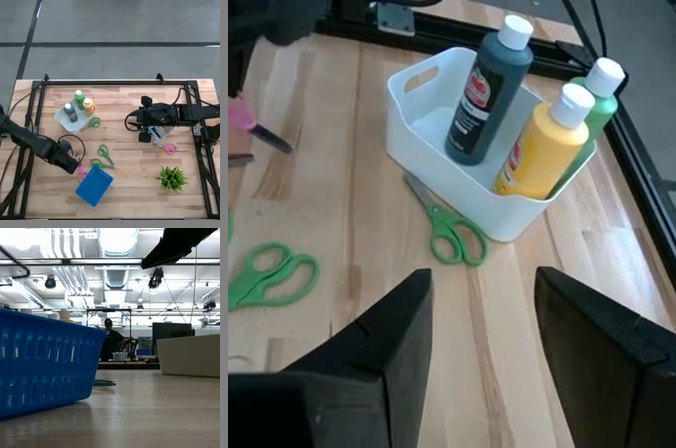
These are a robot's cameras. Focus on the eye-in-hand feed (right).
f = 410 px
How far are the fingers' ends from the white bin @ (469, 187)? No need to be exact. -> about 28 cm
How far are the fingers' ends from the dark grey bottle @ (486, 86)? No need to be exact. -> about 31 cm
